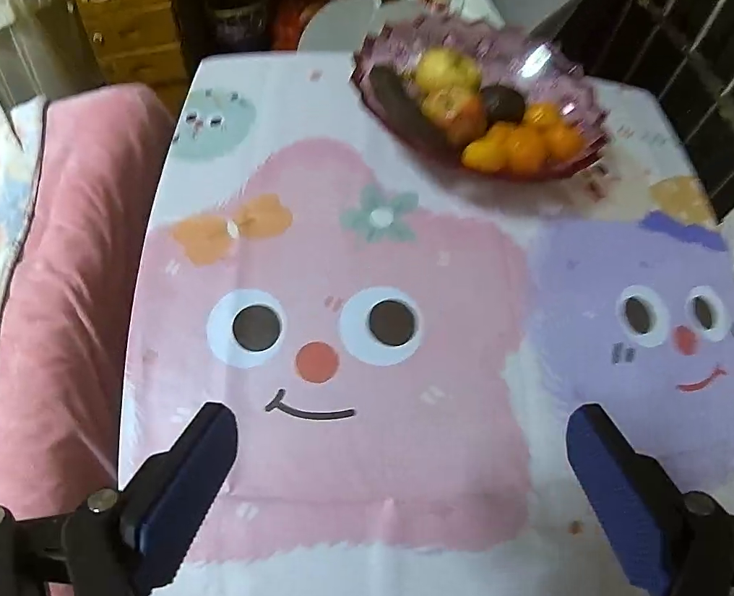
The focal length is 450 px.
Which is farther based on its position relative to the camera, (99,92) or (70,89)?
(70,89)

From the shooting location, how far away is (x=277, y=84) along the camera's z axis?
0.484 metres

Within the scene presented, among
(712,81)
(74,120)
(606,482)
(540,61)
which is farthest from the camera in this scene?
(74,120)

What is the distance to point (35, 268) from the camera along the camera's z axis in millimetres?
508

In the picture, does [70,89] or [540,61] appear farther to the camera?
[70,89]

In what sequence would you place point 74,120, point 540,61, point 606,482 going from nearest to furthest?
1. point 606,482
2. point 540,61
3. point 74,120

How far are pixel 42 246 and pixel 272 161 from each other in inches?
15.77

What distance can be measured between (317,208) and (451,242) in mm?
129

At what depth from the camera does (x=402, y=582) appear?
0.283 m

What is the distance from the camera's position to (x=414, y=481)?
0.317m

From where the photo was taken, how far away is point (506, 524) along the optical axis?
0.303 meters

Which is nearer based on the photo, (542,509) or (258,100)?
(542,509)

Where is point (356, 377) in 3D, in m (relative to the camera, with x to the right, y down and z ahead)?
(-0.009, 0.063, 0.349)

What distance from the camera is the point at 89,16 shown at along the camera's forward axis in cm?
96.9

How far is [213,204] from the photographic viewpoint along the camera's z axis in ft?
1.340

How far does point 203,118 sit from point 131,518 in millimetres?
482

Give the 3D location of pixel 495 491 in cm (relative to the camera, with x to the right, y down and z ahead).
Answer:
(9.8, 15.2, 31.4)

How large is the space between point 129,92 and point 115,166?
0.571 ft

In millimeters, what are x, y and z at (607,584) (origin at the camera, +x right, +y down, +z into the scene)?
(198, 246, 278)

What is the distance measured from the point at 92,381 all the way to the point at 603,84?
84.7 centimetres

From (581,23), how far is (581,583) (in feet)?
3.636

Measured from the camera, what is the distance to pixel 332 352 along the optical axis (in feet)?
1.169

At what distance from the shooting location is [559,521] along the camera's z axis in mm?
304
